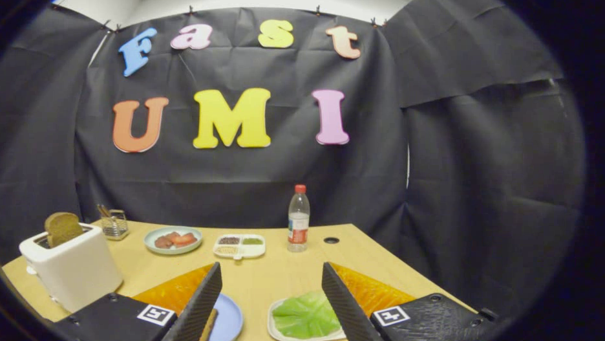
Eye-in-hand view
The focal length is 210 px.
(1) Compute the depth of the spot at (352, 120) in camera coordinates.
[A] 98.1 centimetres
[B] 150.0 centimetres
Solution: [A] 98.1 centimetres
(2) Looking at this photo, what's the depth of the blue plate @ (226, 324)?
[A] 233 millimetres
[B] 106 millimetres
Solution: [A] 233 millimetres
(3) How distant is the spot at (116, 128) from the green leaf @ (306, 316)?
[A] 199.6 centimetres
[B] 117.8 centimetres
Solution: [B] 117.8 centimetres
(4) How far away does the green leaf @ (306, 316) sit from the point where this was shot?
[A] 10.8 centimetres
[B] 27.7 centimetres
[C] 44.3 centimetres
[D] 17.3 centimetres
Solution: [B] 27.7 centimetres
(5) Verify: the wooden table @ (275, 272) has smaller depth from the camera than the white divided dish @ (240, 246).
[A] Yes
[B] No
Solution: [A] Yes
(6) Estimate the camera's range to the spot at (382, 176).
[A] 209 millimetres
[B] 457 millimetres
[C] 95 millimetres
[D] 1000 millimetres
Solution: [D] 1000 millimetres
